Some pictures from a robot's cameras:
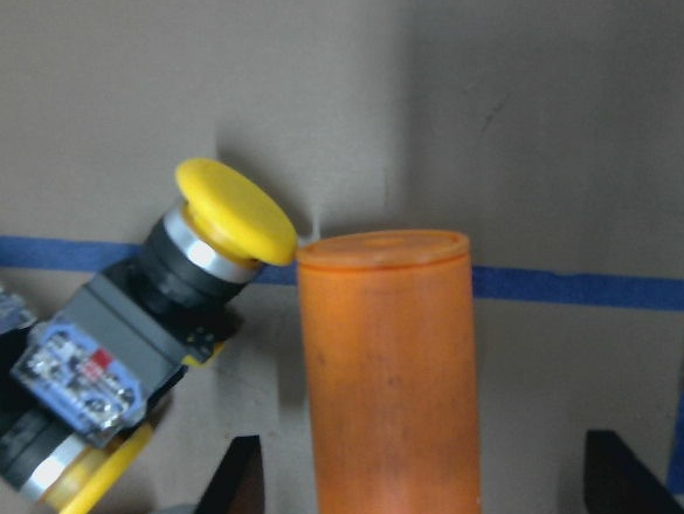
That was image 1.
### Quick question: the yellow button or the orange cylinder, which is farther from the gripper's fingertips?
The yellow button

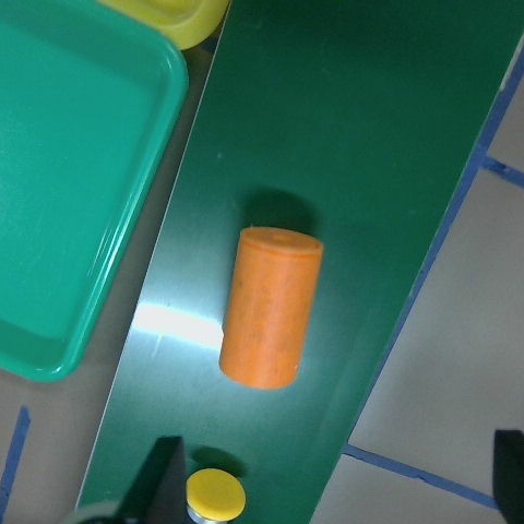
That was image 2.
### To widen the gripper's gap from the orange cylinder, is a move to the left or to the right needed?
Right

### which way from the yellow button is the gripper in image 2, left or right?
Right

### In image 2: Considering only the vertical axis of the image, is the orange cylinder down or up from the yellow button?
Up

